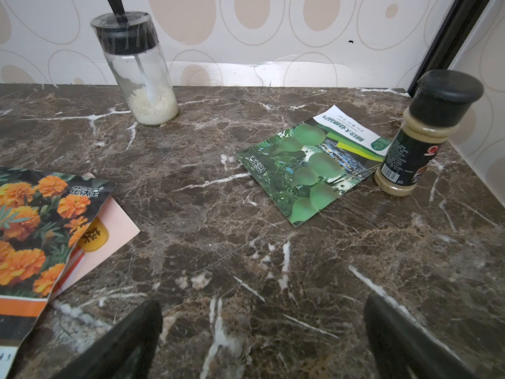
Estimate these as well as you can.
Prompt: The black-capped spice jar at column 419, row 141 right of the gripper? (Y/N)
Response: Y

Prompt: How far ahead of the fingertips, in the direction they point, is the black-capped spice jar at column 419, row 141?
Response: 11.6cm

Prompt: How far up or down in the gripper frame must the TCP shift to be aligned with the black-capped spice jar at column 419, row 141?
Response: up: 4.1cm

